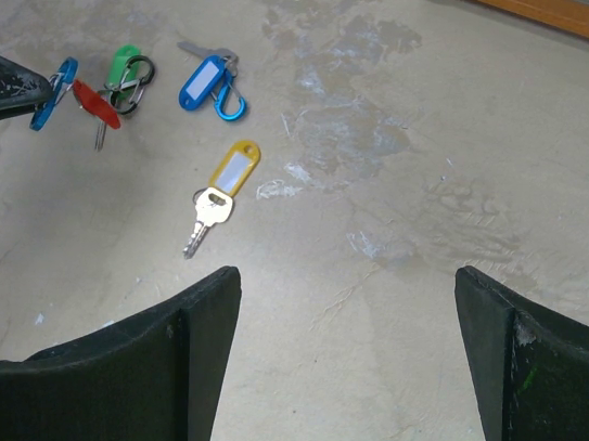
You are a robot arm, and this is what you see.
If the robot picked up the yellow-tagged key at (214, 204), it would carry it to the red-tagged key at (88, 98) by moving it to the left in the frame.
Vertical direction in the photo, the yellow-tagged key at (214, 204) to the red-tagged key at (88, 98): up.
